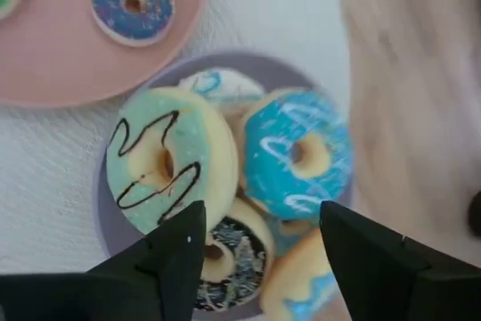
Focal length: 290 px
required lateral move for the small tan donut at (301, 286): Right
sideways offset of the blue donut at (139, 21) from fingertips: Left by 3 in
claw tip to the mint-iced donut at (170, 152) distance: 2 in
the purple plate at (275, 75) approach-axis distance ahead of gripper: 5 in
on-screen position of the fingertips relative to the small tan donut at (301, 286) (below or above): Above
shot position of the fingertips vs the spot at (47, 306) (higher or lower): Higher
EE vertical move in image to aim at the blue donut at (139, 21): Up
